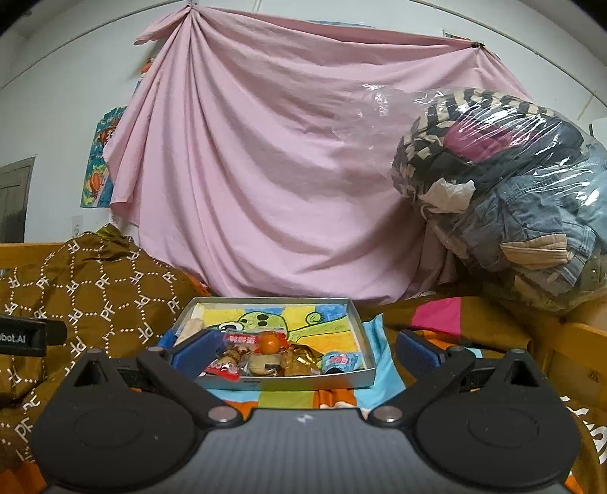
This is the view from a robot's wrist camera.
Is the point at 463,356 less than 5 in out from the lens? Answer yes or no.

yes

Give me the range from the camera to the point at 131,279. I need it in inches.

19 in

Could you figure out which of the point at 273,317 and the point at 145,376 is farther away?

the point at 273,317

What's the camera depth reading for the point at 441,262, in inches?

25 in

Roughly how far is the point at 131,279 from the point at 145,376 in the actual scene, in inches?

20 in

